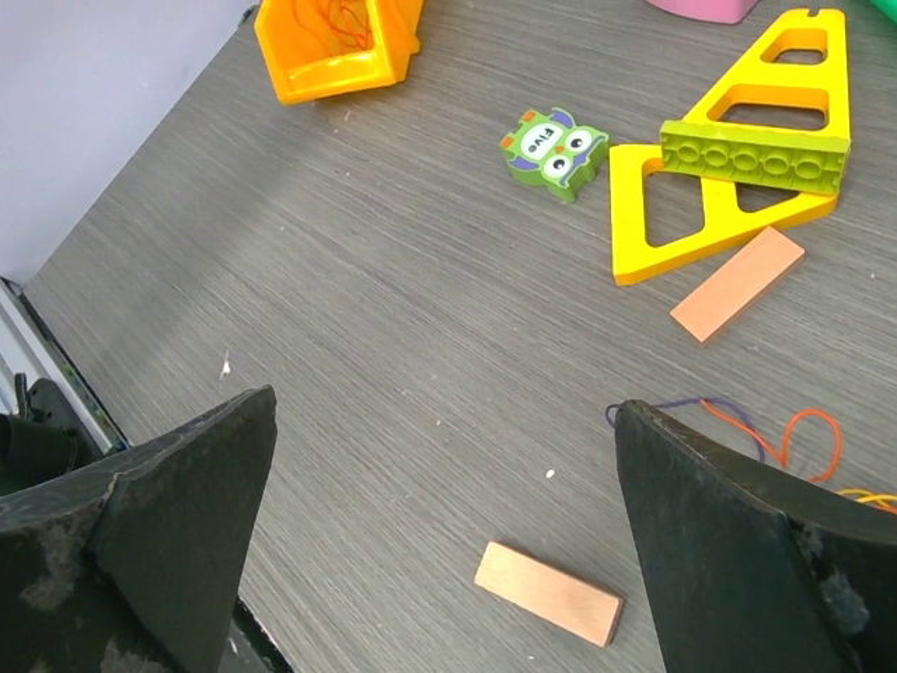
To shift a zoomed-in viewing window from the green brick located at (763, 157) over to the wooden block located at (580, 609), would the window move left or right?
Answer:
Left.
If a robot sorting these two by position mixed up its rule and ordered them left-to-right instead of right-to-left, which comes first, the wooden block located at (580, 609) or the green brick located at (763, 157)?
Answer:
The wooden block.
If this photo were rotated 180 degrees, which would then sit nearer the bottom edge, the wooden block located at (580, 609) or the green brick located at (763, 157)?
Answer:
The green brick.
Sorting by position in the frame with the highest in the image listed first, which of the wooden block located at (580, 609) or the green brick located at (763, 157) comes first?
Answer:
The green brick.
